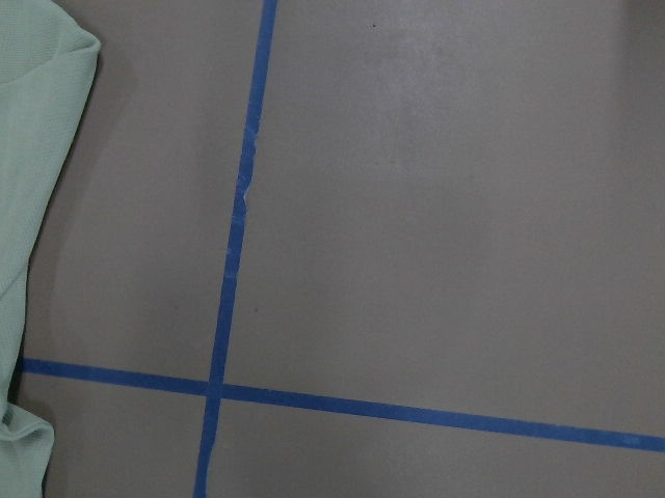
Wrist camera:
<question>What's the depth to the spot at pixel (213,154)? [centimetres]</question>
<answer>33.6 centimetres.</answer>
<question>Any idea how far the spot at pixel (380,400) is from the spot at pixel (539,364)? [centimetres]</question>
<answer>About 11.0 centimetres, straight-line.</answer>
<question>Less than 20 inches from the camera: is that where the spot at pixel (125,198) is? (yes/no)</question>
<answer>yes</answer>
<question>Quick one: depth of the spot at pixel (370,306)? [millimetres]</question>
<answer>It's about 328 millimetres away.</answer>
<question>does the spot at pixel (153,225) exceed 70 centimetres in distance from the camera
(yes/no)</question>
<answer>no</answer>
